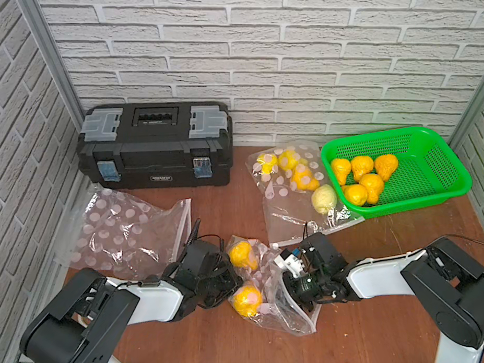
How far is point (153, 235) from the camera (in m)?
0.923
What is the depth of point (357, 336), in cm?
85.6
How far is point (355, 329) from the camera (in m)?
0.866
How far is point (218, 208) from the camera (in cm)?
107.9
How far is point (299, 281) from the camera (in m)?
0.834
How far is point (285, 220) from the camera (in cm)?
104.3
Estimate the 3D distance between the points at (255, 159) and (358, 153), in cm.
31.5
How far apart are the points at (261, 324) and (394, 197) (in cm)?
54.1
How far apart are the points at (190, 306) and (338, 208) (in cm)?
49.1
